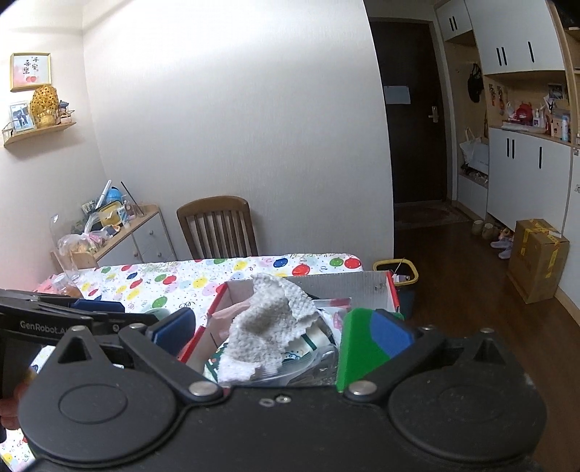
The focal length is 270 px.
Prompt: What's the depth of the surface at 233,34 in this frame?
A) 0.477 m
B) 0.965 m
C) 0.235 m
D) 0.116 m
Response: B

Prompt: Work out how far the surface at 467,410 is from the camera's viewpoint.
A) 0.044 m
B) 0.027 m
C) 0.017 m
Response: A

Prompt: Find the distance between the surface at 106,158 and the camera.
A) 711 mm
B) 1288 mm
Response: B

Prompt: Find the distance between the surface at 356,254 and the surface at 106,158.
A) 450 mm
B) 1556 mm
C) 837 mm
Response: B

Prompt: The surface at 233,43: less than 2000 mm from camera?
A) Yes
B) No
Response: A

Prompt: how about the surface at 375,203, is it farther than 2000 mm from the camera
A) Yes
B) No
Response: B

